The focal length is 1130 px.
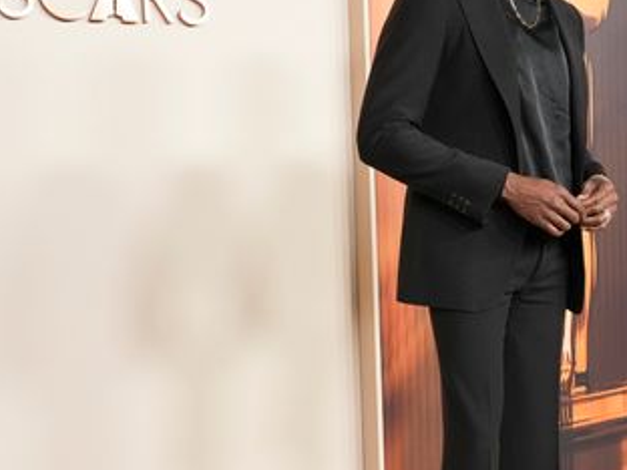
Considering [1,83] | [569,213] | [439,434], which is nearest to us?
[569,213]

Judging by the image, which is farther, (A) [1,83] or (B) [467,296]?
(A) [1,83]

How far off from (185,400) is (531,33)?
1.45 metres

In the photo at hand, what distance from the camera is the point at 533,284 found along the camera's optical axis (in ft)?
7.28

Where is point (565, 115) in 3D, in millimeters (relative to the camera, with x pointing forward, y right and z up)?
(2259, 509, 242)

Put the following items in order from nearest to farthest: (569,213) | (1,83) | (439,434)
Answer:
(569,213) < (1,83) < (439,434)

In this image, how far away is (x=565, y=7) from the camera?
2.34 meters

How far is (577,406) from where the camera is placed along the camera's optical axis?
365 cm

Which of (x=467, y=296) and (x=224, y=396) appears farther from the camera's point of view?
(x=224, y=396)

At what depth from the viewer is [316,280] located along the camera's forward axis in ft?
10.7

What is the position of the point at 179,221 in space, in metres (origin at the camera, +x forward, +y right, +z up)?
(3.08, -0.36, 0.03)

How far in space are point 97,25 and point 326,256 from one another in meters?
0.90

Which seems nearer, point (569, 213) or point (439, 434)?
point (569, 213)

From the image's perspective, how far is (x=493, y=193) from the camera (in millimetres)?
2023

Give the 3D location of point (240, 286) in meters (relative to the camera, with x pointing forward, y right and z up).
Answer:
(3.16, -0.20, -0.14)

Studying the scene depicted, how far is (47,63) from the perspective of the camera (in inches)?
115

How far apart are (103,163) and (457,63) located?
118cm

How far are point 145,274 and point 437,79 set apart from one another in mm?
1176

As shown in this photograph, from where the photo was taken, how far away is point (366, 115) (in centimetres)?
211

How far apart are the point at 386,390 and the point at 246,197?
2.28 ft

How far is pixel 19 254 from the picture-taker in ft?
9.47

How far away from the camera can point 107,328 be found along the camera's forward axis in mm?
2994

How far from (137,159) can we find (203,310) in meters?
0.44
